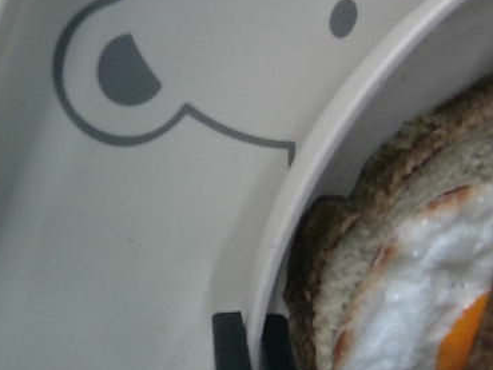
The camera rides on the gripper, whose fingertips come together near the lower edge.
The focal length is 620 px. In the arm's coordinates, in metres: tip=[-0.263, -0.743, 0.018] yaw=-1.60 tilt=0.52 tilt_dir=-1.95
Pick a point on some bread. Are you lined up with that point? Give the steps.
Bread: pixel (490, 134)
Spot straight below the gripper: (206, 314)
Gap right in the picture ≈ 0.078 m
Gap up in the picture ≈ 0.048 m
Picture right, in the arm's axes = (cos(yaw), sin(yaw)) = (cos(-1.60), sin(-1.60)) = (-0.029, -1.000)
Picture up, in the arm's axes = (-sin(yaw), cos(yaw)) = (1.000, -0.029)
Move = gap right · picture right + gap up · picture up = 0.078 · (-0.029, -1.000) + 0.048 · (1.000, -0.029) = (0.046, -0.079) m
New position = tip + move = (-0.263, -0.743) + (0.046, -0.079) = (-0.217, -0.822) m
Distance to move = √(0.046² + (-0.079)²) = 0.091 m
Lined up (within 0.02 m)? 0.091 ≥ 0.02, so no
